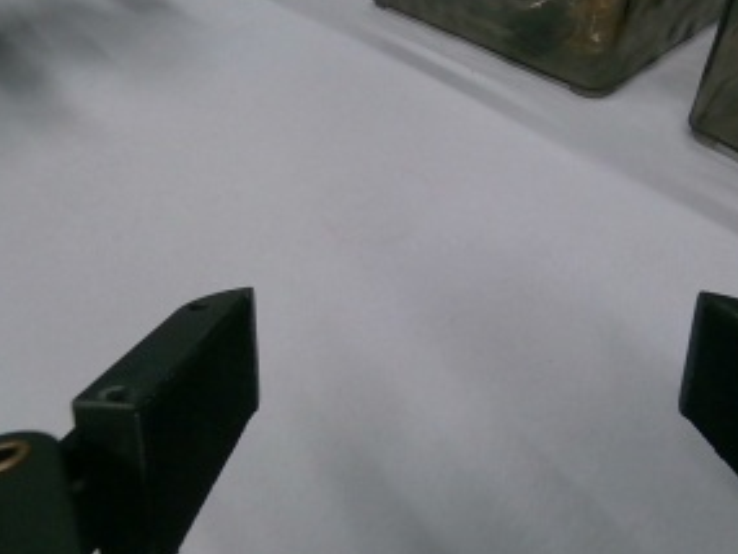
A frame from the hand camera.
* **nearer to lens (the point at (x=218, y=345) / the point at (x=286, y=53)):** the point at (x=218, y=345)
* **depth of the point at (x=418, y=42):** 264 mm
* **the point at (x=508, y=392) distance to camera:** 140 mm
* **depth at the point at (x=392, y=343):** 156 mm
